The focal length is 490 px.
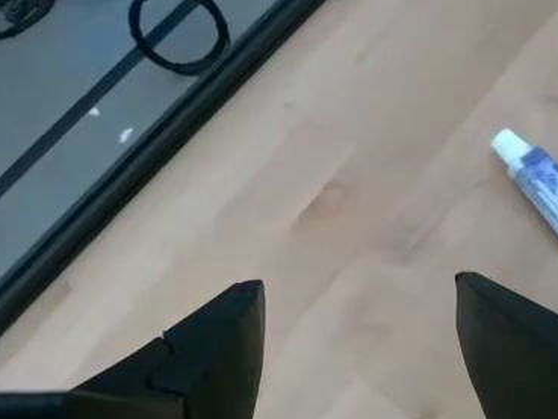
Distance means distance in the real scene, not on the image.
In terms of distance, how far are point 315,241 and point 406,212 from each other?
0.201ft

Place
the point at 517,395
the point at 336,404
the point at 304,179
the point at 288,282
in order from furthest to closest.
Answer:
the point at 304,179 > the point at 288,282 > the point at 336,404 > the point at 517,395

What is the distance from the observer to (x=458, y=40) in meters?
0.350

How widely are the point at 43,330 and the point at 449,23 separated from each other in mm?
368

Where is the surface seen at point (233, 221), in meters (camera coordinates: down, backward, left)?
(0.008, -0.342, 0.030)

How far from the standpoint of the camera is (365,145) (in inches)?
13.25

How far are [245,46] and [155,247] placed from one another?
0.169 meters

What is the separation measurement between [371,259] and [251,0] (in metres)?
1.551

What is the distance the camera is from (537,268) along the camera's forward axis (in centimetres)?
27.2

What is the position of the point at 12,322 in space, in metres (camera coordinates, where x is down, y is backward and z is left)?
(0.080, -0.360, 0.188)

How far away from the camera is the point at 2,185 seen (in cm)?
164.0

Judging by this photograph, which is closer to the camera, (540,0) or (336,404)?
(336,404)

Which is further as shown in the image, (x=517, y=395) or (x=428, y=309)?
(x=428, y=309)

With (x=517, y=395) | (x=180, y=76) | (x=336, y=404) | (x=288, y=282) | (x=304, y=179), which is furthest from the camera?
(x=180, y=76)

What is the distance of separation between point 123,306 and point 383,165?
0.200 metres

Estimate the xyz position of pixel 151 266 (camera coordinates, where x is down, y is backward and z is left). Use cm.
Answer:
(4.0, -34.6, 8.7)

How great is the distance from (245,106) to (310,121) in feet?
0.183

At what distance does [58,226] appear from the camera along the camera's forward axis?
360 mm

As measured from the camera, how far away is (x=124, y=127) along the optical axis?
5.189ft

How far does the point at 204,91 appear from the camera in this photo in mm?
374

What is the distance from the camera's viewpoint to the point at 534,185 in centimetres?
27.5

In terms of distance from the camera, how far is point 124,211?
37.2cm

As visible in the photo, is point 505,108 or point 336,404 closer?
point 336,404
